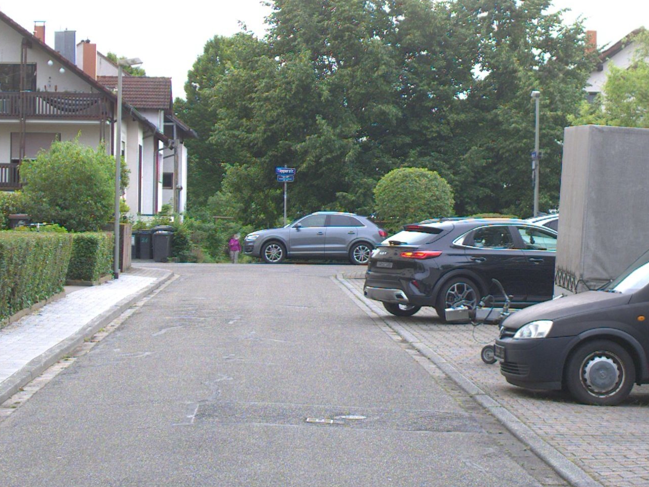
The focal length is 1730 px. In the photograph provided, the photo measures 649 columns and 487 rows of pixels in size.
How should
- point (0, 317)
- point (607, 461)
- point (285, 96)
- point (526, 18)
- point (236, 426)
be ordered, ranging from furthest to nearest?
point (526, 18), point (285, 96), point (0, 317), point (236, 426), point (607, 461)

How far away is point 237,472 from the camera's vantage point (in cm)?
1000

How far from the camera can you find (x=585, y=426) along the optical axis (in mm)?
12852

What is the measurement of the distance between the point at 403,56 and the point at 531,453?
43.0m

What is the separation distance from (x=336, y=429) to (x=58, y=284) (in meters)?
12.6

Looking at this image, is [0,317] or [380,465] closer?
[380,465]

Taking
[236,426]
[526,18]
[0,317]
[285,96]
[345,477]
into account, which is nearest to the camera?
[345,477]

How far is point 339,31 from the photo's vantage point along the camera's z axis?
5526cm

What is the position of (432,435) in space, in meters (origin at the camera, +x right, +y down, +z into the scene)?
(0.75, 1.33, 12.15)

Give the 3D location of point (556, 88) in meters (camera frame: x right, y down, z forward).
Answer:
(7.14, -4.73, 53.43)

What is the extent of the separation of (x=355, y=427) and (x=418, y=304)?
492 inches

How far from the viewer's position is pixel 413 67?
55.3 metres

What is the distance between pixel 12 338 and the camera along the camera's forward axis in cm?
1874

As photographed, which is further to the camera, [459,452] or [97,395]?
[97,395]

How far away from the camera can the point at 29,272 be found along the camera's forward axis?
2087cm

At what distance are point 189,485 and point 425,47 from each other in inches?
1926

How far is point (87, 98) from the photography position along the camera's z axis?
67588 mm

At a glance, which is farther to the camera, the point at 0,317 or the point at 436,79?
the point at 436,79

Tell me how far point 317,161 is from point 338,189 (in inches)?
128

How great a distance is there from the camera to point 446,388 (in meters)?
15.3

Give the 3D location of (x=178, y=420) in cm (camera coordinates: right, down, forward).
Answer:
(-106, 128, 1256)

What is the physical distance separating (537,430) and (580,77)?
44.6m

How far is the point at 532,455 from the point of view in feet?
37.5
